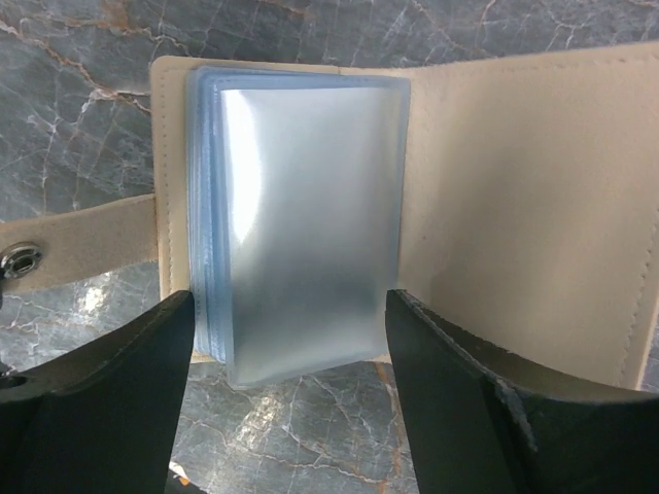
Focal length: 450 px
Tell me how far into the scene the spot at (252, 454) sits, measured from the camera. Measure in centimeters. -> 17.3
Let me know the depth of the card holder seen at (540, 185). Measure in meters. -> 0.115
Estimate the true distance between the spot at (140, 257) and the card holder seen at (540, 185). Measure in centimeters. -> 11.1
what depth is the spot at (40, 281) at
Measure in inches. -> 4.1
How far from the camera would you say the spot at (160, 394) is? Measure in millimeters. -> 105
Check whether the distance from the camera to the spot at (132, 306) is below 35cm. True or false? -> true
